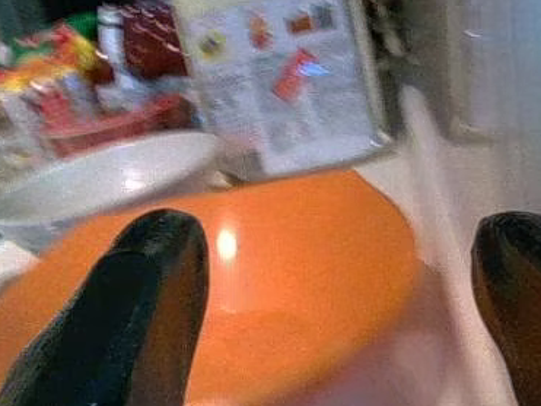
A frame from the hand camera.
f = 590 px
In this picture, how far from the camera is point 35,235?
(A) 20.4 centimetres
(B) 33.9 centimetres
B
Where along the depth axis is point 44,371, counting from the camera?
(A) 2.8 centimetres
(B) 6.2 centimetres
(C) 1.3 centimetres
B
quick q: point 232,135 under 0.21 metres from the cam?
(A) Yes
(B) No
B
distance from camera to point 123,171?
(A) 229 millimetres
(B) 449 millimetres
B
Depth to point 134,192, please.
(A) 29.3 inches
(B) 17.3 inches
B
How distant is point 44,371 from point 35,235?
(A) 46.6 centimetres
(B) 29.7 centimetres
B
